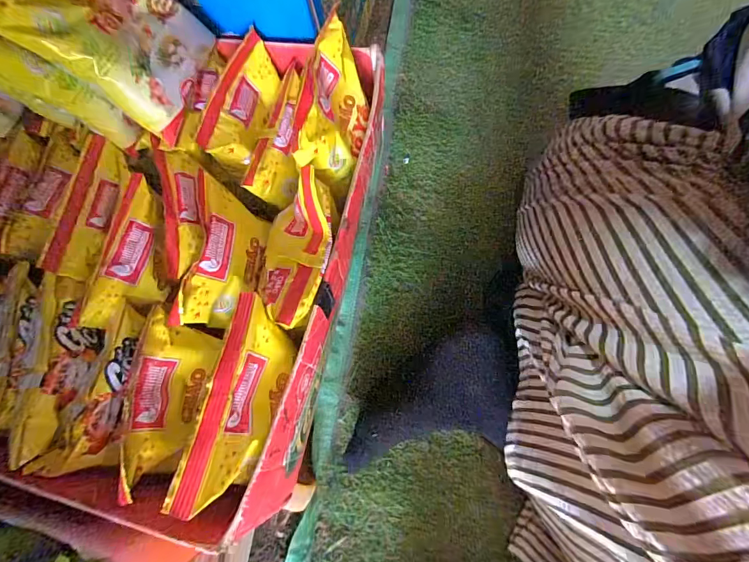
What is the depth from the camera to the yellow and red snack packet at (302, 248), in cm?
26.9
